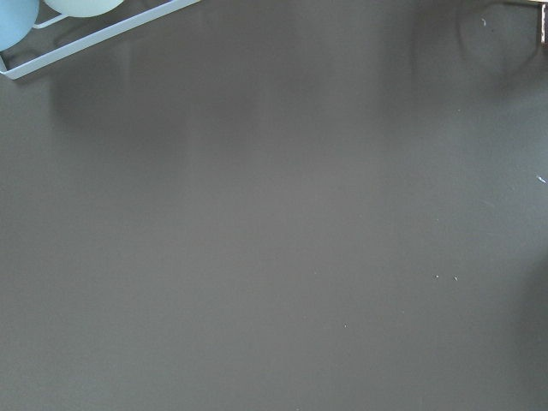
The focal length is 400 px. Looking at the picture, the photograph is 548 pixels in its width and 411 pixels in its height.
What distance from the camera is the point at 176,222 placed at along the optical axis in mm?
348

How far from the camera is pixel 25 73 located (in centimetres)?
33.9

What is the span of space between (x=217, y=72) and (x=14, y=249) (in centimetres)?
23.2

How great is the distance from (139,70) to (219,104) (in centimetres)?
7.5

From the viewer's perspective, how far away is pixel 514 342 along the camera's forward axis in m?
0.366

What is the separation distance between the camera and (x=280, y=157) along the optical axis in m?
0.355

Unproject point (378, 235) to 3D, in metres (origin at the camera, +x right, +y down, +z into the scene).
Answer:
(0.094, 0.025, 0.359)

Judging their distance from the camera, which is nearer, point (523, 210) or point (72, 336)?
point (72, 336)

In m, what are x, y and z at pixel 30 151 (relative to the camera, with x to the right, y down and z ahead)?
(-0.209, -0.048, 0.341)

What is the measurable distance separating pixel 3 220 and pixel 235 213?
0.196 m

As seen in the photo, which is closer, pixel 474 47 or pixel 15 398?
pixel 15 398

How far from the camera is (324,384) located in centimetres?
35.3

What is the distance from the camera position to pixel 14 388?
0.335 m

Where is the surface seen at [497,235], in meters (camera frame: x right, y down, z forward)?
(0.205, 0.025, 0.367)

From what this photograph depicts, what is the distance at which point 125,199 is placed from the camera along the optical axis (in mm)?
345

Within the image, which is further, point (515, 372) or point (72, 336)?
point (515, 372)

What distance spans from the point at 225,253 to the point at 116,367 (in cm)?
13.4

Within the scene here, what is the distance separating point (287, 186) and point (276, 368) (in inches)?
6.35

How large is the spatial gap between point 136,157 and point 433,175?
0.266 m

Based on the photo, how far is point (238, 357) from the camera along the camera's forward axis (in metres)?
0.349

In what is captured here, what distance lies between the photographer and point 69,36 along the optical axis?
341mm
